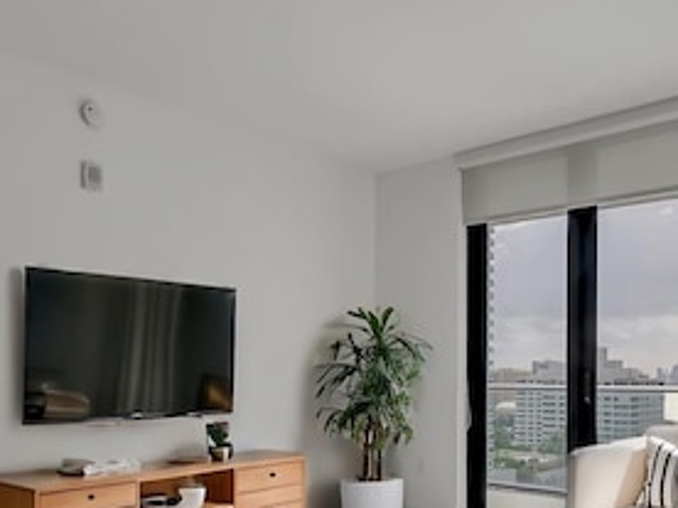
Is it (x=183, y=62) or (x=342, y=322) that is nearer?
(x=183, y=62)

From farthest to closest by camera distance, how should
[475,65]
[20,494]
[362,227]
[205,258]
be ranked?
[362,227], [205,258], [475,65], [20,494]

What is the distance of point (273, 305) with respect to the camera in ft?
15.6

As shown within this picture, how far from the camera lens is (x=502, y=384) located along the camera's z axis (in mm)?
4951

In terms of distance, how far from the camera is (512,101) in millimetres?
4161

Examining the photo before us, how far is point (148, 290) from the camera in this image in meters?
4.03

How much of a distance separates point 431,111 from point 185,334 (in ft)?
6.23

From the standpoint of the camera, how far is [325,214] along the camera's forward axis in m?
5.17

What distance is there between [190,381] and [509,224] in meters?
2.36

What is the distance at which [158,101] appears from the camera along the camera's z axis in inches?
168

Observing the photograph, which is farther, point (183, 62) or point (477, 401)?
point (477, 401)

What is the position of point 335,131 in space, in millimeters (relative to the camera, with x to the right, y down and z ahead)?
(-15, -743, 4747)

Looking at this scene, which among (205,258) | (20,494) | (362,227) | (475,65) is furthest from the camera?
(362,227)

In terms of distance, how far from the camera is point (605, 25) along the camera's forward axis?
3.25 meters

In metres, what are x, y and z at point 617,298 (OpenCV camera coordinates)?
(1.70, 0.28, 4.39)

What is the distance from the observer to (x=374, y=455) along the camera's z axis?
4737mm

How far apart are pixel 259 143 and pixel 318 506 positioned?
2.43 metres

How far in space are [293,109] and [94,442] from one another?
7.06 feet

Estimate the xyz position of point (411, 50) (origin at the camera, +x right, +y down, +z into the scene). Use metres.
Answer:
(0.34, -0.93, 3.57)

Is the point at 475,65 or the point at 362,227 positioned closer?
the point at 475,65

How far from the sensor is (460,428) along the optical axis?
486cm

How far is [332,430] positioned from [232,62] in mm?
2498

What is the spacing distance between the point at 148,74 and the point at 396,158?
193 cm
